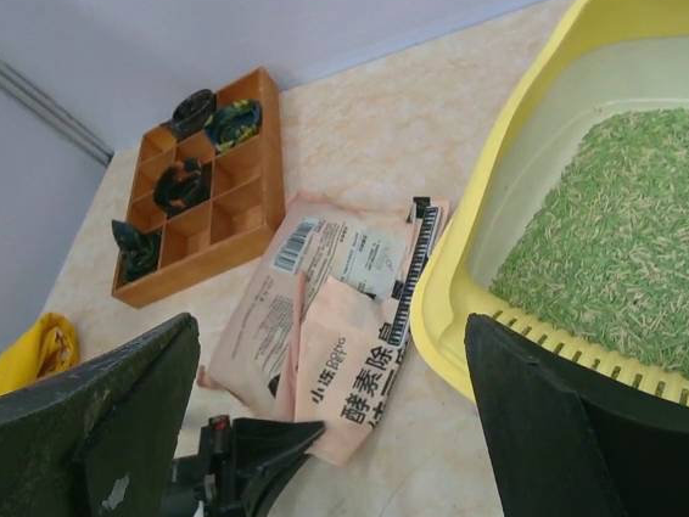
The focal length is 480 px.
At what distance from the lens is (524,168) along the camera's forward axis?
1.479ft

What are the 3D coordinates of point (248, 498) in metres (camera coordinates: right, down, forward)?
(-0.068, 0.171, 0.338)

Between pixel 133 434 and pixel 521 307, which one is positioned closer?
pixel 133 434

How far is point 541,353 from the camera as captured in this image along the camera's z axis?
10.9 cm

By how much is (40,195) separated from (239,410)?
2.232ft

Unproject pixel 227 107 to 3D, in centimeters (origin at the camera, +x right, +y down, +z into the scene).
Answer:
(-18.0, -23.1, 72.8)

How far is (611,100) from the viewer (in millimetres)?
463

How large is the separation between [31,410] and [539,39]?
65.3cm

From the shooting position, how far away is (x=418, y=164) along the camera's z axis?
0.572 metres

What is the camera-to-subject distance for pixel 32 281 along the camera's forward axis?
87.9cm

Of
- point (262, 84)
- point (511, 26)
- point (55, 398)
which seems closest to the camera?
point (55, 398)

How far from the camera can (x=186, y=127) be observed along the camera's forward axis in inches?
30.06

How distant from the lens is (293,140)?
71.4 cm

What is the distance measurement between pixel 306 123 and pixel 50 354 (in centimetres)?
49.3

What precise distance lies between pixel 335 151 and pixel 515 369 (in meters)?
0.577

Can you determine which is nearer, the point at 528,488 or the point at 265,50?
the point at 528,488

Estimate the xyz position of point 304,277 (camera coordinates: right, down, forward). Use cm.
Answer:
(-4.2, 2.1, 50.9)

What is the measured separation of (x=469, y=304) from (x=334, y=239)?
8.06 inches

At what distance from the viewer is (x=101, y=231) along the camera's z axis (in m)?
0.854

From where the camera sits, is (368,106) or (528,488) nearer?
(528,488)

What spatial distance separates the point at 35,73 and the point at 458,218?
35.06 inches

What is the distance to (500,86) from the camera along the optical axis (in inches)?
22.49

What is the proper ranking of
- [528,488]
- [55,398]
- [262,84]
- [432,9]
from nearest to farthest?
1. [55,398]
2. [528,488]
3. [432,9]
4. [262,84]
